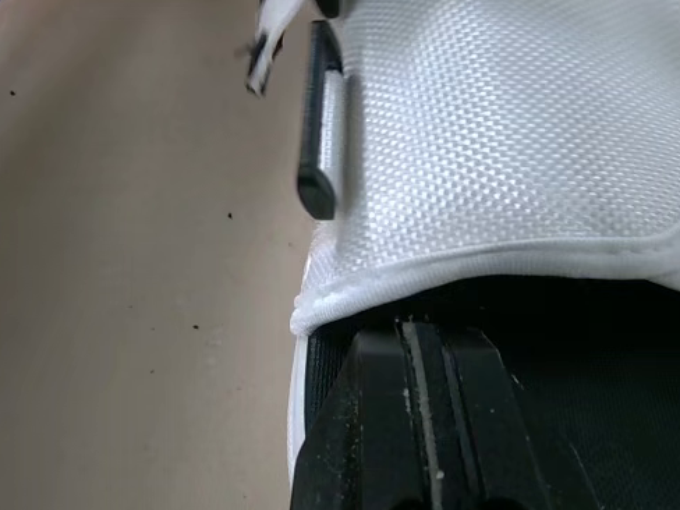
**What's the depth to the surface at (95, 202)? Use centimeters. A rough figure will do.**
16 cm

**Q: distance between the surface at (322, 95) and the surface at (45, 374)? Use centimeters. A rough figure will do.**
9 cm

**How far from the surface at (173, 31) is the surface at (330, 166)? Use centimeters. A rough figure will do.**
15 cm

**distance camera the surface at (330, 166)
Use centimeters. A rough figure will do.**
9 cm

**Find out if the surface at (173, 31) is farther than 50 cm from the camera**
no

